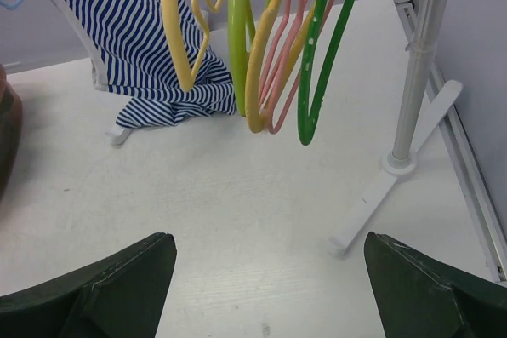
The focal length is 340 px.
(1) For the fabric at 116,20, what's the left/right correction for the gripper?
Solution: Roughly 205 mm to the left.
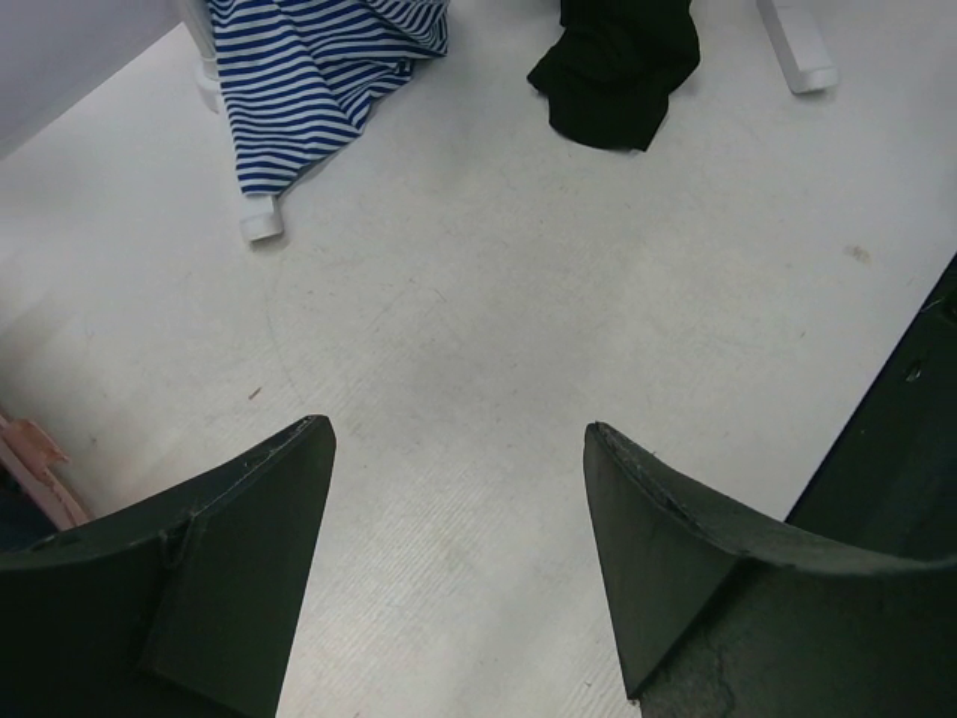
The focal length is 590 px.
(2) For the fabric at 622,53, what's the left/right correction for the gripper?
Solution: Roughly 120 mm to the right.
